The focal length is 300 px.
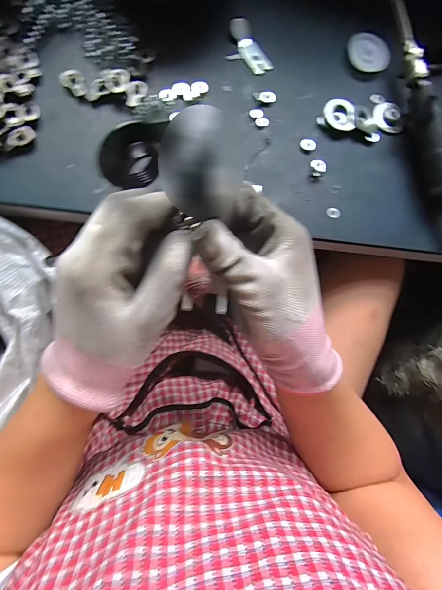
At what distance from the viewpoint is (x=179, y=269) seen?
174mm

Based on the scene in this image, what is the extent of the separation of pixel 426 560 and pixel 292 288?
0.201 metres

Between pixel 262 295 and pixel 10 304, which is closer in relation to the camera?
pixel 262 295

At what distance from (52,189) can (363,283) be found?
390 millimetres

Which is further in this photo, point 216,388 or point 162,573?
point 216,388

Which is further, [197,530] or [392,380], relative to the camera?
[392,380]

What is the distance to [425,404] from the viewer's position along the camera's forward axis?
0.451 meters

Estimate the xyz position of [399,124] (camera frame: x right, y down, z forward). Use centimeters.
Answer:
(22.4, -21.4, 38.2)

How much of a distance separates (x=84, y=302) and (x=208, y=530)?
0.157 metres

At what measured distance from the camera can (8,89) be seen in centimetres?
29.3

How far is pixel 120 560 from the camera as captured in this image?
166 millimetres

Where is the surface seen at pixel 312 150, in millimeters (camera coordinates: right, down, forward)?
(108, -170, 358)

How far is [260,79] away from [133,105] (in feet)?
0.503

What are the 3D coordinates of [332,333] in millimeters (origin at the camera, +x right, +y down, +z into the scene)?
(151, 52, 413)

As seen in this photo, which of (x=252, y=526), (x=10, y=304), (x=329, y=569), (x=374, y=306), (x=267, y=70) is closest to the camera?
(x=329, y=569)

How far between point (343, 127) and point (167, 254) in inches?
12.45

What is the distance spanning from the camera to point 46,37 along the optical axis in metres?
0.317

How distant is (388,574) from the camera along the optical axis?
17.8 cm

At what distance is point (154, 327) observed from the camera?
181mm

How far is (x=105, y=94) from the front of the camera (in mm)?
319

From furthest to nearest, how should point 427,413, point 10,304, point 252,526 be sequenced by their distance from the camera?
point 427,413 → point 10,304 → point 252,526

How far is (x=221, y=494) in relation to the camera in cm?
21.0

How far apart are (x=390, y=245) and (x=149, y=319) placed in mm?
322
